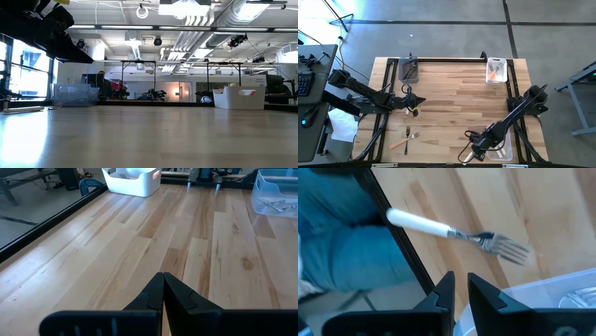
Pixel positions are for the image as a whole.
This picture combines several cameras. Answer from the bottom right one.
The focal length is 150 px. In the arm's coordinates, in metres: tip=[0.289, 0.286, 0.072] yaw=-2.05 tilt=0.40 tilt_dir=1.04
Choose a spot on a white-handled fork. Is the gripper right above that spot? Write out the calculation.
White-handled fork: pixel (451, 232)
Going straight down, the gripper lands at: (483, 248)
Error right in the picture ≈ -0.037 m
Error up in the picture ≈ 0.017 m
Picture right, in the arm's axes = (cos(yaw), sin(yaw)) = (cos(-2.05), sin(-2.05)) = (-0.461, -0.887)
Picture up, in the arm's axes = (-sin(yaw), cos(yaw)) = (0.887, -0.461)
Move = error right * picture right + error up * picture up = -0.037 * (-0.461, -0.887) + 0.017 * (0.887, -0.461) = (0.032, 0.025) m
New position = tip + move = (0.289, 0.286) + (0.032, 0.025) = (0.321, 0.311) m
Length of the move = sqrt(0.032^2 + 0.025^2) = 0.041 m
Lined up (within 0.02 m)? 0.041 >= 0.02, so no
